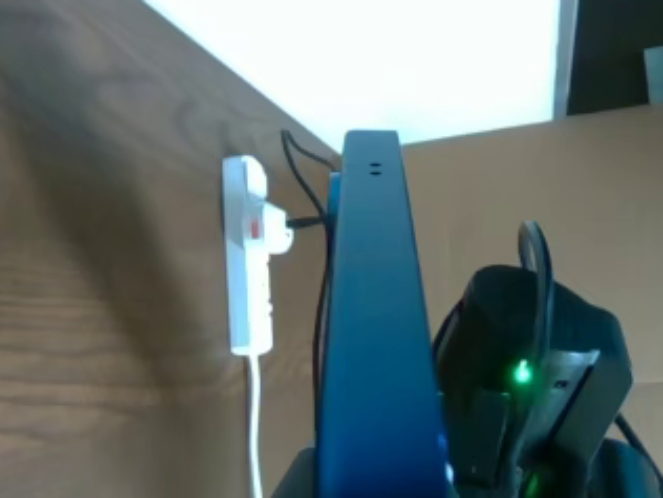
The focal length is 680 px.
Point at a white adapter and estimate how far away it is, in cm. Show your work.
Location: (257, 234)
Edge pixels: (255, 157), (264, 351)
Size in pixels = √((264 − 255)² + (351 − 157)²) = 194 px
Physical size ≈ 20.5 cm
Distance = focal length × physical size ÷ size in pixels = 680 × 20.5 ÷ 194 = 71.9 cm
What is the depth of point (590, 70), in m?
1.063
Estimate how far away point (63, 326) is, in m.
0.454
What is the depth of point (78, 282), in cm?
47.3
